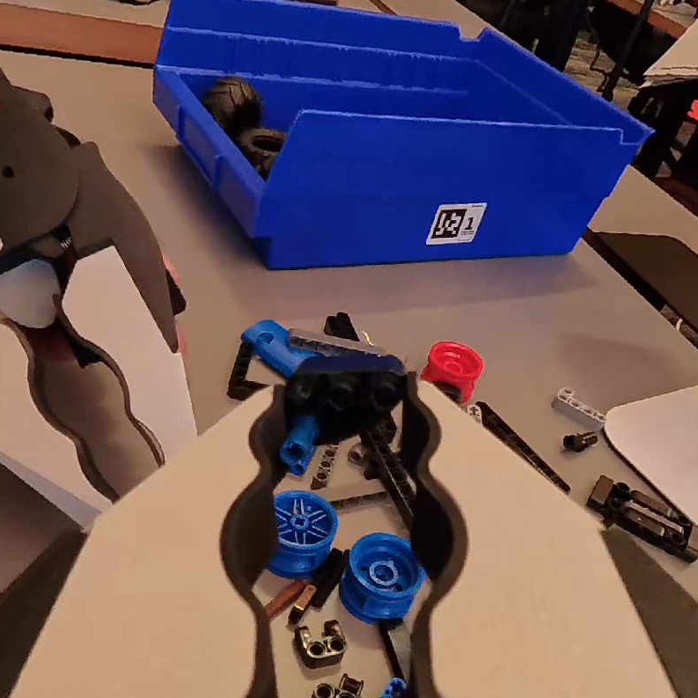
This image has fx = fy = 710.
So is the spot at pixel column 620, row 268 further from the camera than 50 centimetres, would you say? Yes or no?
Yes.

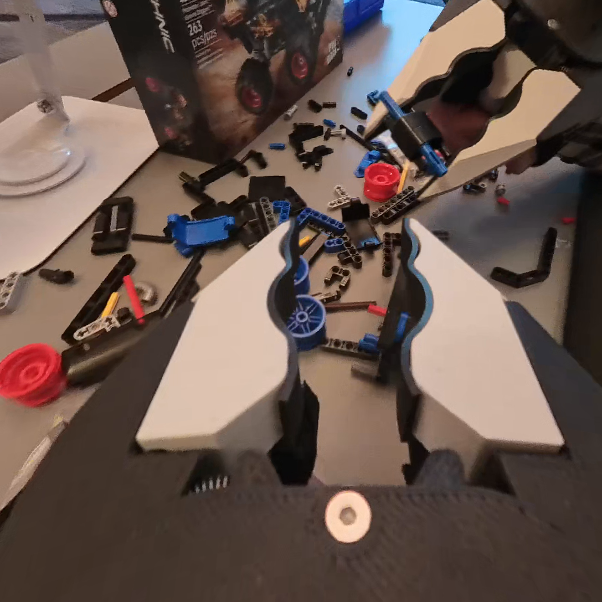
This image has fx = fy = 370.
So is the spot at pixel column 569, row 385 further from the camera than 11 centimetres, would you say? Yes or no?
No.

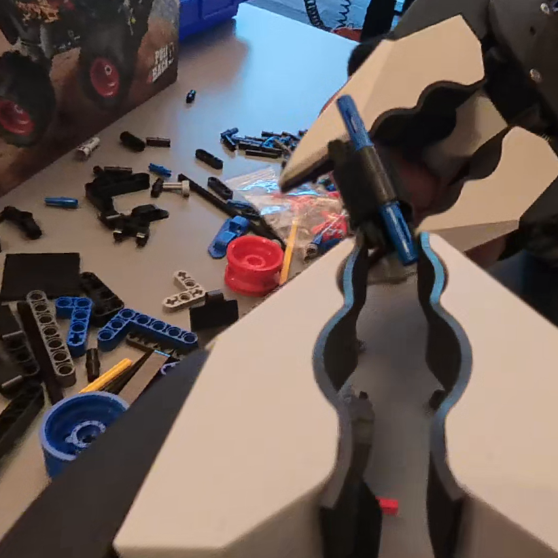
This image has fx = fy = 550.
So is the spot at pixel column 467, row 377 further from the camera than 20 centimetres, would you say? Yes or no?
No.

